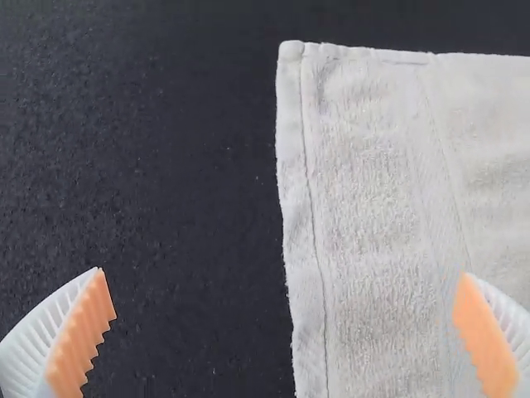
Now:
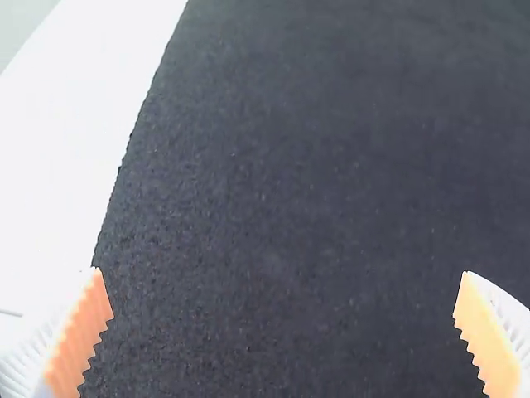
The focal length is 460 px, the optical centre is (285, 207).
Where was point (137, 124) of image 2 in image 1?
out of view
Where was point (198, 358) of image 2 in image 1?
out of view
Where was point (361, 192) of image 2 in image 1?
[158, 132]
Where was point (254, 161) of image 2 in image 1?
[42, 110]
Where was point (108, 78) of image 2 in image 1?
out of view
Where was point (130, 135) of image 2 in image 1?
out of view
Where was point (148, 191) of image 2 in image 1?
out of view
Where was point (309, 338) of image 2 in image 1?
hidden
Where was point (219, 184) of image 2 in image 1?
[6, 148]
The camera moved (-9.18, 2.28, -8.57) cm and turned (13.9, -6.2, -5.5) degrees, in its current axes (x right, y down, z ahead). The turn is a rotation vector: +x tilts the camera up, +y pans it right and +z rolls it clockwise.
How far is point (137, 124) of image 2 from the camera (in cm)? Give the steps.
In image 1: out of view, so can't triangulate
Estimated depth ≈ 36.8 cm
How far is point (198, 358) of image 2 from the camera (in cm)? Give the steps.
In image 1: out of view, so can't triangulate
Estimated depth ≈ 24.6 cm
